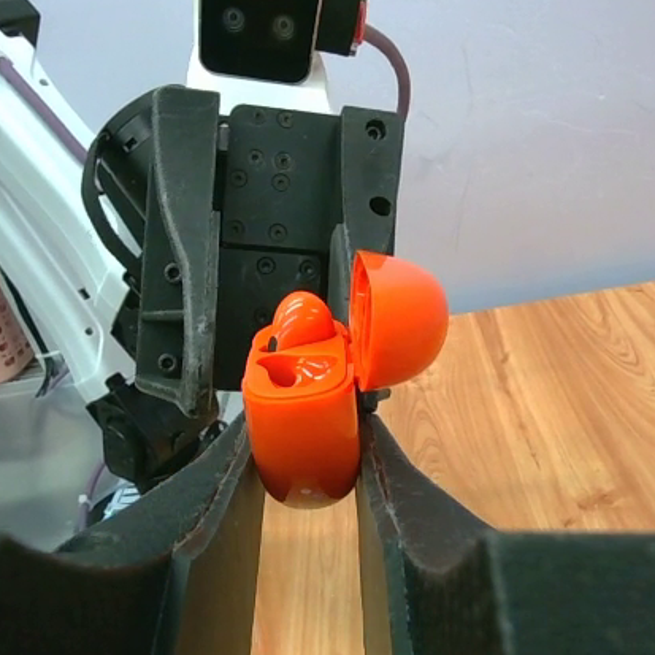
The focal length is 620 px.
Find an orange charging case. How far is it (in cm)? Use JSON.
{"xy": [310, 365], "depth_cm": 11.7}
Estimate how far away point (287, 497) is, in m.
0.114
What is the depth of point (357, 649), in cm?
39.4
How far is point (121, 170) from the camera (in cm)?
28.1
